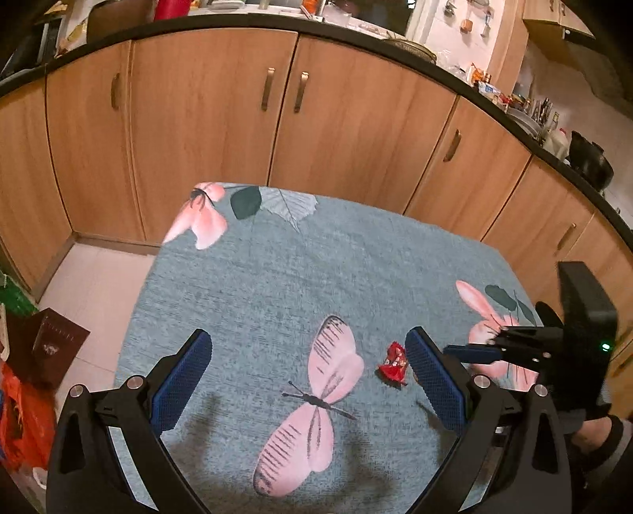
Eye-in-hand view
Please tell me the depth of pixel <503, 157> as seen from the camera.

54.6 cm

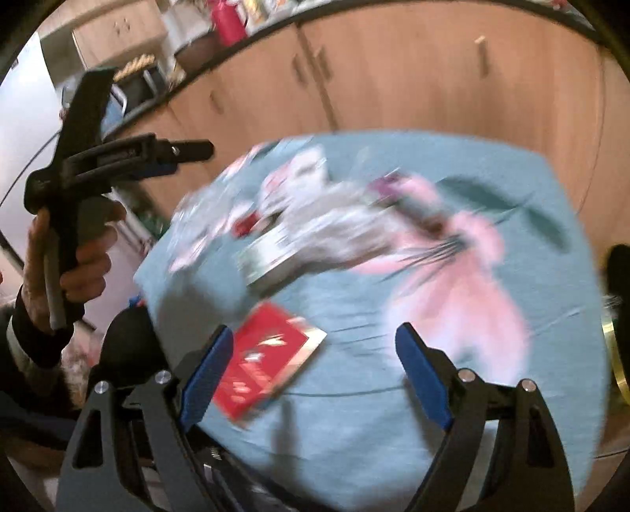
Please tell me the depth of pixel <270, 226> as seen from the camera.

28.6 cm

